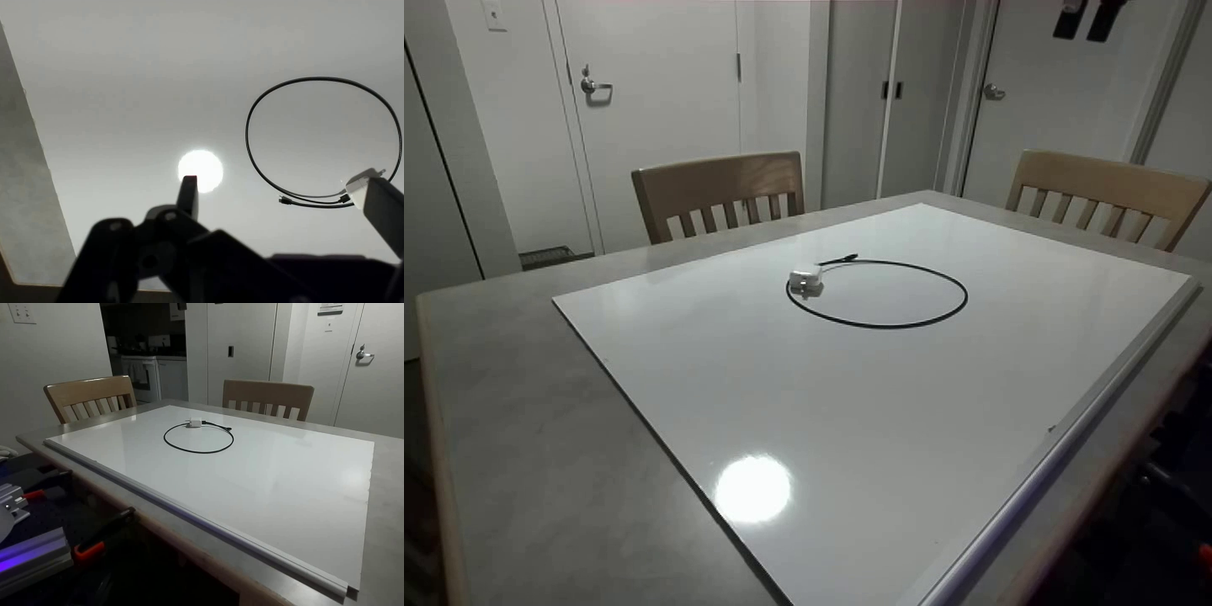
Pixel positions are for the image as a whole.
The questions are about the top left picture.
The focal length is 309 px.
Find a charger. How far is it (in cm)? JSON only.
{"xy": [319, 78], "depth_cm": 48.3}
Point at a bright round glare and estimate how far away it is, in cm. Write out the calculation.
Location: (206, 165)
Edge pixels: (181, 157), (222, 181)
Apparent size = √((222 - 181)² + (181 - 157)²) = 48 px
True size ≈ 8.8 cm
Depth = focal length · true size / apparent size = 309 · 8.8 / 48 = 56.7 cm
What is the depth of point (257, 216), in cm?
61.4
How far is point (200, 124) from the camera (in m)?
0.528
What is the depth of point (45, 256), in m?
0.698
